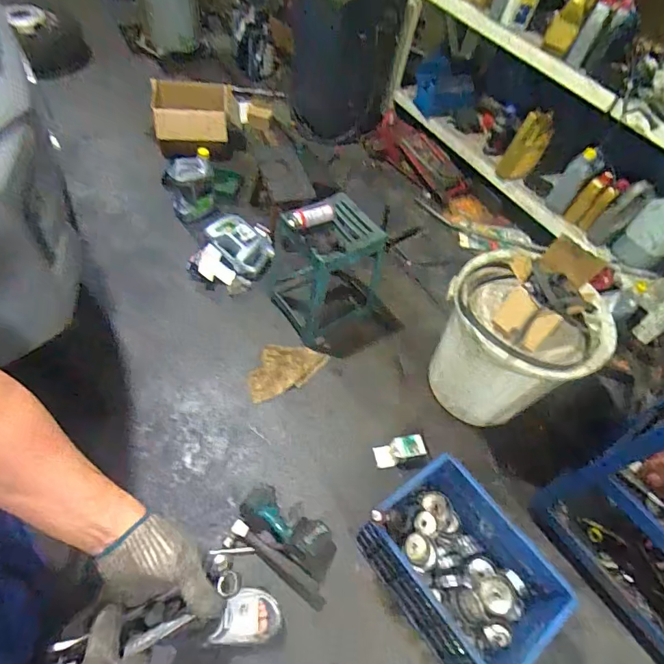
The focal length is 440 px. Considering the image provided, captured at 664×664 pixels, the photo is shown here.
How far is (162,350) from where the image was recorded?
1.778 m

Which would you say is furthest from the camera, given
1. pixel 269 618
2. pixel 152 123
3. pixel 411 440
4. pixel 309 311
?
pixel 152 123

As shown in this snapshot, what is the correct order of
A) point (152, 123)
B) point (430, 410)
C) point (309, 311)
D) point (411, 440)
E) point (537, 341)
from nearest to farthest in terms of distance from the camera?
point (537, 341)
point (411, 440)
point (430, 410)
point (309, 311)
point (152, 123)

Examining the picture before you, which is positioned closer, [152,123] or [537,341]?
[537,341]

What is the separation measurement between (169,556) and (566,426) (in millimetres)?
1998

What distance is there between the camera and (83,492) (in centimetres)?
44.4

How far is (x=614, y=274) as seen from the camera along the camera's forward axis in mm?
1876

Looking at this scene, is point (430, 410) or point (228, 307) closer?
point (430, 410)

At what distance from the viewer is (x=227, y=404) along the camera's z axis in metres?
1.634

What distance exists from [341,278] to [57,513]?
5.271 feet

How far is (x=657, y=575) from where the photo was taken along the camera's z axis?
1.370 m

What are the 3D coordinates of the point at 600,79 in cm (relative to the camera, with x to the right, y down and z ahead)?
(117.5, -110.3, 192.6)

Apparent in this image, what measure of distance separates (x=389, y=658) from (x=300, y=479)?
1.854 feet

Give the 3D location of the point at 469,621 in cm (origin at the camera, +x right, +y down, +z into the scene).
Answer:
(38.2, 80.1, 122.1)

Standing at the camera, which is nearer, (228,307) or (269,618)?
(269,618)

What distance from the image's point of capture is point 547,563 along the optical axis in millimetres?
1226

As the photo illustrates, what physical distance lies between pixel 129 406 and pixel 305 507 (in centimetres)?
72.7

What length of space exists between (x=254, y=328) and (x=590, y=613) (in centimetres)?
152.7

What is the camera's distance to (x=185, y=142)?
2.297 metres

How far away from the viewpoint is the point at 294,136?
270.4 cm

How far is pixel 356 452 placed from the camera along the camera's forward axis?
5.232 feet

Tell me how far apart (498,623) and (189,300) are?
162.2cm

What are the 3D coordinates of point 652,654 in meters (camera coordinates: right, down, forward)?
(0.944, 0.948, 1.297)
